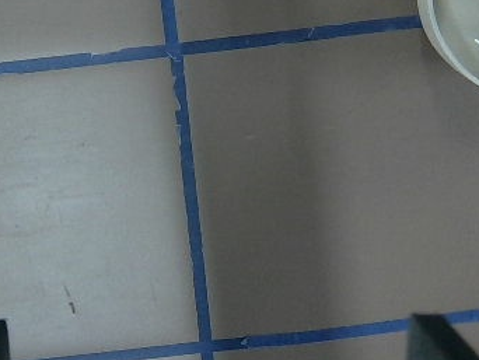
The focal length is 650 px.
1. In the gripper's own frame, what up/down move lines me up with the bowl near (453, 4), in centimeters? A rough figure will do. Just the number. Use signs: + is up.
9
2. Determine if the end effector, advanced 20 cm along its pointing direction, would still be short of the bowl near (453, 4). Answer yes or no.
yes
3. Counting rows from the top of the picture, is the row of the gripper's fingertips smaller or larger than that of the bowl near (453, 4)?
larger
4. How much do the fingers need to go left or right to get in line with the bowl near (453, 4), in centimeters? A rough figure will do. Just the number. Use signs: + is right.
21
